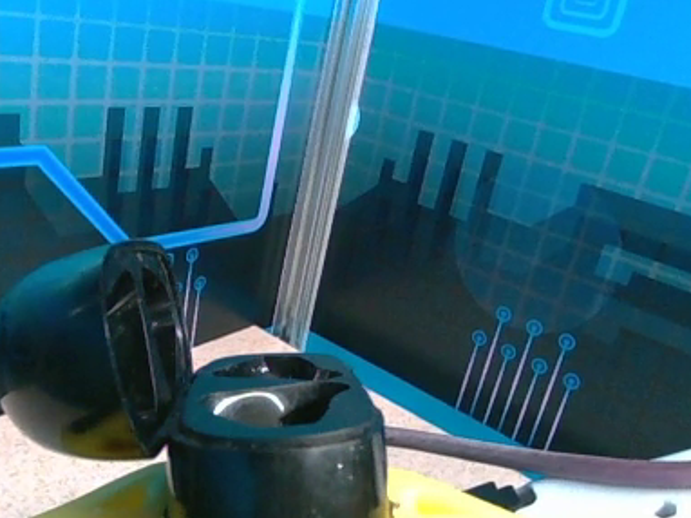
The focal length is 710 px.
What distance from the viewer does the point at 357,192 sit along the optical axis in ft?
2.95

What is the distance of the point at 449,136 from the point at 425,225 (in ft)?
0.35

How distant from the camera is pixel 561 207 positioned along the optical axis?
29.82 inches

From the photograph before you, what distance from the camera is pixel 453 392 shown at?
869 mm

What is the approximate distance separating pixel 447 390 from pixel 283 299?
249 millimetres

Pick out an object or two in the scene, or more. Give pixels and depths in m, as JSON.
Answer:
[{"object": "black charging case", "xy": [277, 515], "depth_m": 0.057}]

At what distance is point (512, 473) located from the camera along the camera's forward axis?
75.4cm

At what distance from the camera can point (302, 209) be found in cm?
91.8

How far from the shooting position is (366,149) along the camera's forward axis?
34.72 inches

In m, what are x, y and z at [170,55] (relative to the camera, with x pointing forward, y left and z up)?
(0.671, 0.170, 0.199)

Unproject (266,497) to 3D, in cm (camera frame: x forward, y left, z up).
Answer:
(5.7, 0.6, -1.9)

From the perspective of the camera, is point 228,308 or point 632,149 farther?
point 228,308

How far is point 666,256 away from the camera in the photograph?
708 millimetres

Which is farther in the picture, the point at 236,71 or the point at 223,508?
the point at 236,71

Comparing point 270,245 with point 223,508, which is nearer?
point 223,508

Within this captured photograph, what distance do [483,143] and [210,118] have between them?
0.30 m

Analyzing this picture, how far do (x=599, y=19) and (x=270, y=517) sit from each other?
0.74 metres

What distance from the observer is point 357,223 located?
0.91 m
